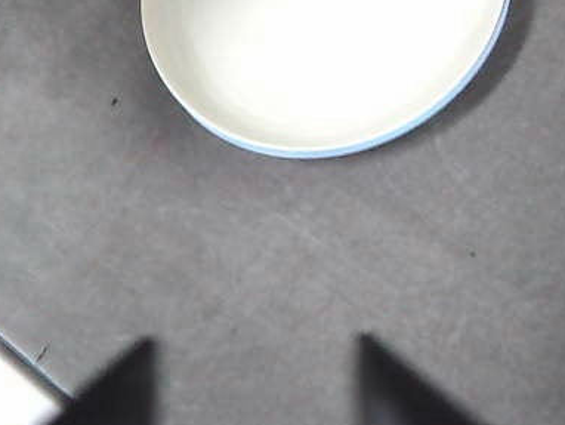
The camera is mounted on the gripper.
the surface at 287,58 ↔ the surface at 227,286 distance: 13.6cm
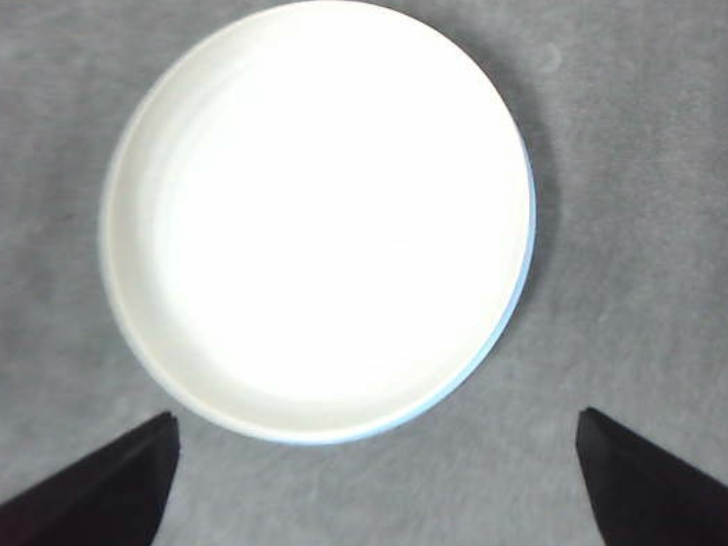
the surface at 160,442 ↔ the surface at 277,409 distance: 18.4cm
